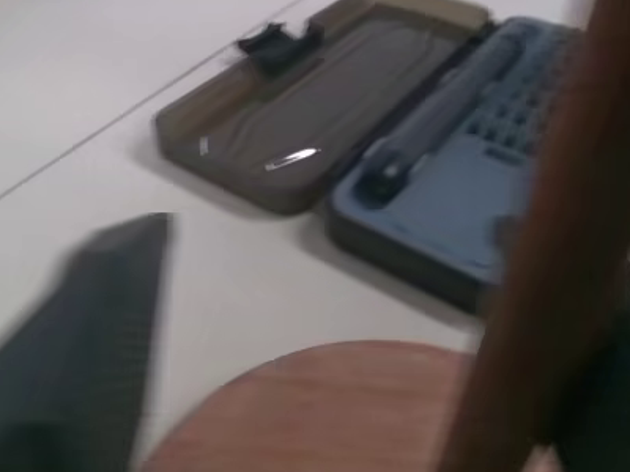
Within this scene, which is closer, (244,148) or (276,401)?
(276,401)

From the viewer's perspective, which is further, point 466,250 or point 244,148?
point 244,148

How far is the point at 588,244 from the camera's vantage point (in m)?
0.059

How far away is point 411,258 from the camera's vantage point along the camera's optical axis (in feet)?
0.694

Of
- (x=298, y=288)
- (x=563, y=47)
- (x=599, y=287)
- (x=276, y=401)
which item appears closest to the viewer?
(x=599, y=287)

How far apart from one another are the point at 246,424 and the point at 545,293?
0.398 ft

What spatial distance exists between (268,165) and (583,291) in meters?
0.199

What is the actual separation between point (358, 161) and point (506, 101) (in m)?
0.081

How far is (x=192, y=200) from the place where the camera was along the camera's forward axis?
244 mm

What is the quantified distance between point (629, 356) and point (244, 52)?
0.276 meters

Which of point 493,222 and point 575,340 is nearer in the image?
point 575,340

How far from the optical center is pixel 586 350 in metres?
0.070

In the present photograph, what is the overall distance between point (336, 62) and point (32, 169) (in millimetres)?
158

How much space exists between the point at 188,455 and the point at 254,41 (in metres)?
0.219

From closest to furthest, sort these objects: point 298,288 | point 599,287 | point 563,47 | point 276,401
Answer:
point 599,287 → point 276,401 → point 298,288 → point 563,47

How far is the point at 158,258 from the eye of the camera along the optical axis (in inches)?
3.61

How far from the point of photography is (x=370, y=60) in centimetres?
32.1

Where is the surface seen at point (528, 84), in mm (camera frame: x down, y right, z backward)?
(-70, 98, -288)

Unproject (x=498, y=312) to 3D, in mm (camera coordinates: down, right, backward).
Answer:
(8, 19, -68)

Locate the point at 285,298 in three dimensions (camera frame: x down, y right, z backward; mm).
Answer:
(20, -10, -211)

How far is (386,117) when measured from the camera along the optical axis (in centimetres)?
27.2

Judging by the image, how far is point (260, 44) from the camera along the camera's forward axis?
31.7 centimetres

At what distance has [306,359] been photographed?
0.184 metres
